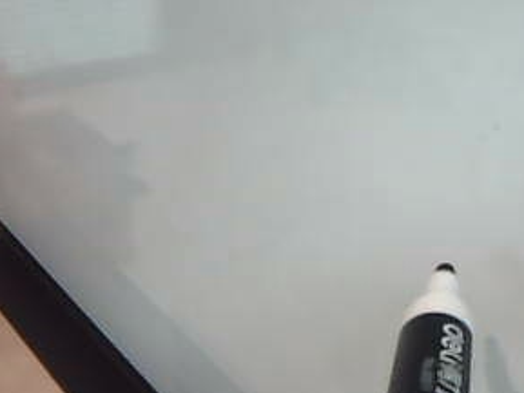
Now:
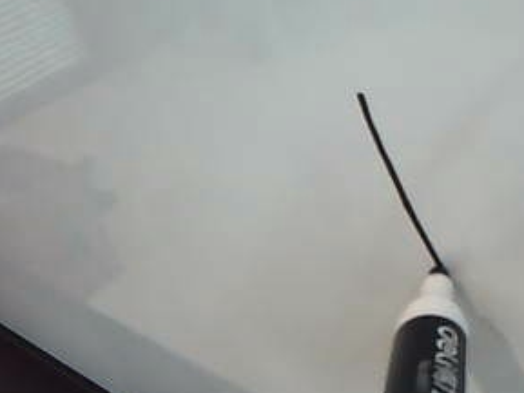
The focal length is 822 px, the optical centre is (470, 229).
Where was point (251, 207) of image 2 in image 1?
[403, 284]
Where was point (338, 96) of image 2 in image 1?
out of view
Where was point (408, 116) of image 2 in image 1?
out of view
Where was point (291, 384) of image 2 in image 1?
out of view
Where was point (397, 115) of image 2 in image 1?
out of view
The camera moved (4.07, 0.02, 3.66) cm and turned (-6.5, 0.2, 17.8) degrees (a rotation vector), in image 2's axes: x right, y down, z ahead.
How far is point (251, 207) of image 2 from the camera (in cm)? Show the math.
In image 1: (403, 284)
Lens distortion: small
With the camera's turn undone = (403, 284) rotated by (6.5, -0.2, -17.8) degrees = (406, 210)
Shift in x = 406 - 251 = 155 px
Pixels from centre = 406 - 470 = -64 px
Depth = (focal length · move right - pixels from centre · move ahead) / shift = (822 · 4.07 - (-64) · 3.66) / 155 = (3345.54 - (-234.24)) / 155 = 3579.78 / 155 = 23.1 cm
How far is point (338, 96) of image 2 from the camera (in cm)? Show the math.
In image 1: out of view, so can't triangulate
Depth by eye ≈ 17.8 cm
